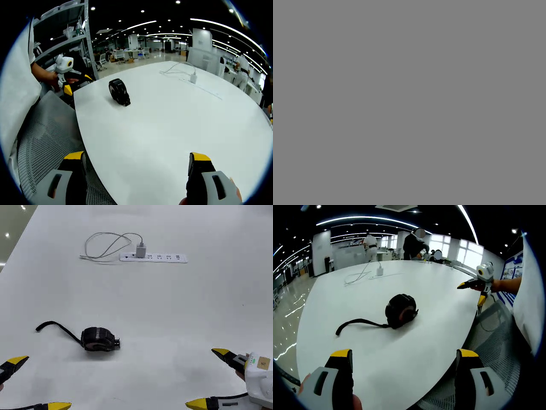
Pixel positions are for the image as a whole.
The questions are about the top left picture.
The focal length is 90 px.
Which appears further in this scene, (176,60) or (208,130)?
(176,60)

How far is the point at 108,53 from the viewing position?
4404 millimetres

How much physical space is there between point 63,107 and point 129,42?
575.4 cm

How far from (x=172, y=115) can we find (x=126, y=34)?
20.169ft

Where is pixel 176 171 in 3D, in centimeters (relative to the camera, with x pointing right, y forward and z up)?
(8.2, 14.3, -13.3)

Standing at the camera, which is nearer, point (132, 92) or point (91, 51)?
point (132, 92)

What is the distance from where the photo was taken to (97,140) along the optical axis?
8.54 inches

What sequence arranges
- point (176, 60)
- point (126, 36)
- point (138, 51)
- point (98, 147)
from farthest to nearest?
point (126, 36), point (138, 51), point (176, 60), point (98, 147)

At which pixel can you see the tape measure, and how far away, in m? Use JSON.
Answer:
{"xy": [119, 90], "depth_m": 0.306}

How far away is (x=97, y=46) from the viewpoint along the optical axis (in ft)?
13.618

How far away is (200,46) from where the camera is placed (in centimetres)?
263.8

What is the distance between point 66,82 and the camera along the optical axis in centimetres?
24.8

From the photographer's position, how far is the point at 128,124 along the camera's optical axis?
0.257m

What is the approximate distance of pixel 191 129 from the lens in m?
0.222

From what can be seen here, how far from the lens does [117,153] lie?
0.188m

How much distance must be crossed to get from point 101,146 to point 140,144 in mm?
101

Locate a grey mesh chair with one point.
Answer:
(47, 137)

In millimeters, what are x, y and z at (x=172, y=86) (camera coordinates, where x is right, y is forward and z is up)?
(174, 413, 109)

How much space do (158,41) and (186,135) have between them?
614.1 cm
